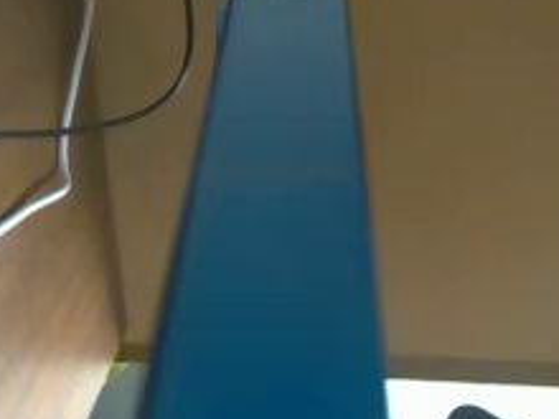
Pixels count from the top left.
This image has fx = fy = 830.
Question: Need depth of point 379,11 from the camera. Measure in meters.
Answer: 0.871 meters

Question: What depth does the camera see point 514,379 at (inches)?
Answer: 40.1 inches

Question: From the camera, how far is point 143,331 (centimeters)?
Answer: 106.9 centimeters

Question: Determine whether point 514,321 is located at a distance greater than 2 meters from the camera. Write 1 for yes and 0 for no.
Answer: 0

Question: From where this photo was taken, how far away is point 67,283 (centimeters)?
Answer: 85.1 centimeters

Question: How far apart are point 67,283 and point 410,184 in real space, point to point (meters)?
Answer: 0.392 meters

